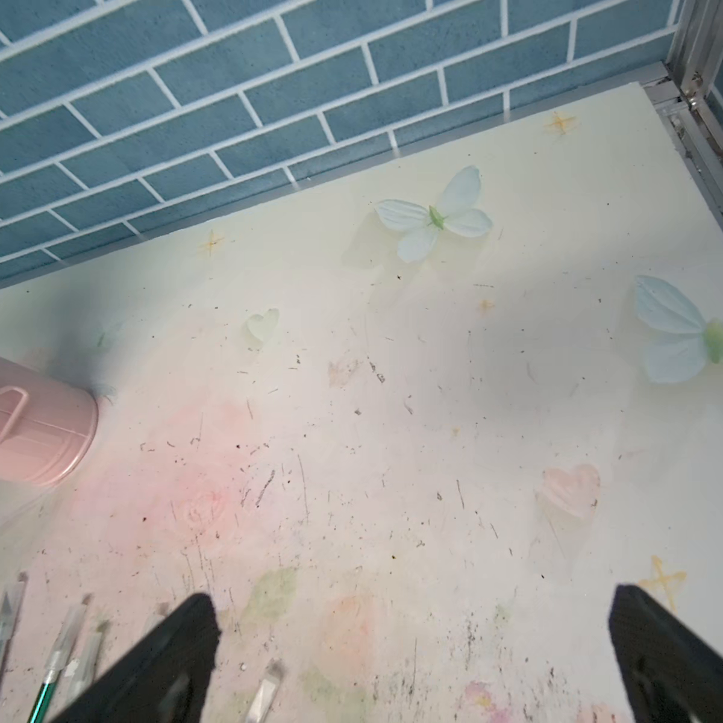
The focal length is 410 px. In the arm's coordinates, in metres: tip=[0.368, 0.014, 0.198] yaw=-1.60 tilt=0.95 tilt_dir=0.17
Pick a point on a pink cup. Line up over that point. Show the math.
Pink cup: pixel (6, 423)
Going straight down, the gripper lands at: (482, 597)
Offset right in the picture ≈ -0.354 m
Offset up in the picture ≈ 0.109 m
Picture right, in the arm's axes = (cos(yaw), sin(yaw)) = (cos(-1.60), sin(-1.60)) = (-0.029, -1.000)
Picture up, in the arm's axes = (-sin(yaw), cos(yaw)) = (1.000, -0.029)
Move = offset right × picture right + offset up × picture up = -0.354 × (-0.029, -1.000) + 0.109 × (1.000, -0.029) = (0.119, 0.351) m
Target = tip + move = (0.368, 0.014) + (0.119, 0.351) = (0.487, 0.365) m
Distance to move = √(0.119² + 0.351²) = 0.371 m
Lined up before the move (within 0.02 m)? 0.371 ≥ 0.02, so no
